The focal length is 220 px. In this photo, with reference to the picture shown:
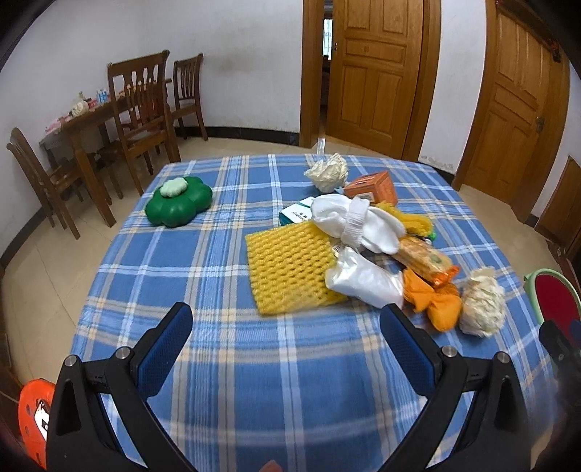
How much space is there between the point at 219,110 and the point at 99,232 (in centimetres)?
150.6

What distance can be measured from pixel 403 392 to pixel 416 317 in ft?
0.235

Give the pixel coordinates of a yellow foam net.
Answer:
(287, 269)

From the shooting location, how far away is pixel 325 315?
180 millimetres

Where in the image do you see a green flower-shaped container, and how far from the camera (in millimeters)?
(178, 202), 251 millimeters

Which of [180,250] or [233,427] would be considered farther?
[180,250]

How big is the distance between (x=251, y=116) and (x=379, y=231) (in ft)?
6.442

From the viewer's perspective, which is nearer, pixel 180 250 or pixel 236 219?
pixel 180 250

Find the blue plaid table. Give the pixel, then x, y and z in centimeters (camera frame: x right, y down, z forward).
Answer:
(225, 363), at (-4.8, 9.5, 14.9)

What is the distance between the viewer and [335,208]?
18.8 cm

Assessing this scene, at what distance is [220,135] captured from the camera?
199.0 centimetres

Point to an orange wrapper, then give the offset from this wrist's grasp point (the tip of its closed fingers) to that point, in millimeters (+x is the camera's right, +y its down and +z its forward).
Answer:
[436, 301], offset (130, 19, 28)

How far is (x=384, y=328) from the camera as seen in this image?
0.103 metres

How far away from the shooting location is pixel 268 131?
181.1 centimetres

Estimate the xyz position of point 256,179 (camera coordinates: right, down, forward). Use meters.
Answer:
(-0.048, -0.094, 0.334)

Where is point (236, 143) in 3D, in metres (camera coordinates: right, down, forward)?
(-0.466, -0.886, 1.884)

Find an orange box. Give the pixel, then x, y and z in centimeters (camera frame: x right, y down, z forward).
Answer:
(374,187), at (9.4, -5.7, 22.5)

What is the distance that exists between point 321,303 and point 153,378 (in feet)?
0.469

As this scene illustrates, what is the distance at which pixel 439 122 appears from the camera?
3.856 feet

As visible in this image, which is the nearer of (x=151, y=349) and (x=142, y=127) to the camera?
(x=151, y=349)

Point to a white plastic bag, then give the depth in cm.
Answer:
(363, 280), 16.0 cm

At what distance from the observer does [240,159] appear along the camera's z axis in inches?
15.20

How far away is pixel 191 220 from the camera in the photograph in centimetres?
26.3
